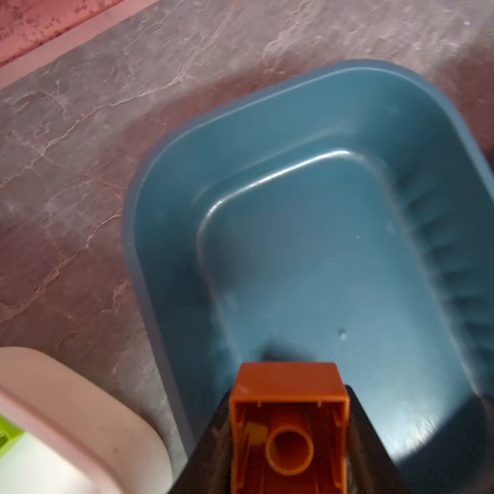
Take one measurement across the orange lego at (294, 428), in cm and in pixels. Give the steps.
True size ≈ 3.2 cm
Edge pixels: (231, 428), (347, 428)
Size in the image = 347 − 231 = 116 px
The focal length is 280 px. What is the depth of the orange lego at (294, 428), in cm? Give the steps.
Depth = focal length × true size ÷ size in the image = 280 × 3.2 ÷ 116 = 7.7 cm
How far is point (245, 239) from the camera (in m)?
0.182
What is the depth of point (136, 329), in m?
0.175
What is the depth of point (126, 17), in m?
0.210
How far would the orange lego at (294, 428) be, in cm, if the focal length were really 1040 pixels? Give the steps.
Depth = focal length × true size ÷ size in the image = 1040 × 3.2 ÷ 116 = 28.7 cm
